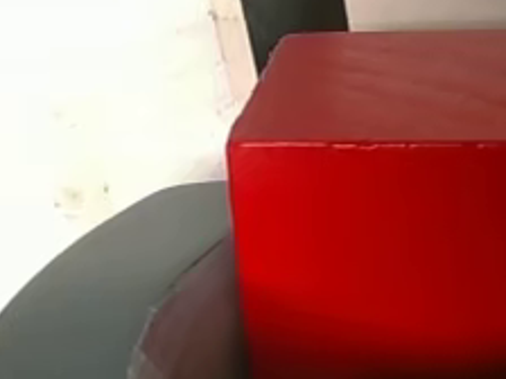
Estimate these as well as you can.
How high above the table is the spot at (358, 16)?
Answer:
0.0 inches.
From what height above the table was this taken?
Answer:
6.3 inches.
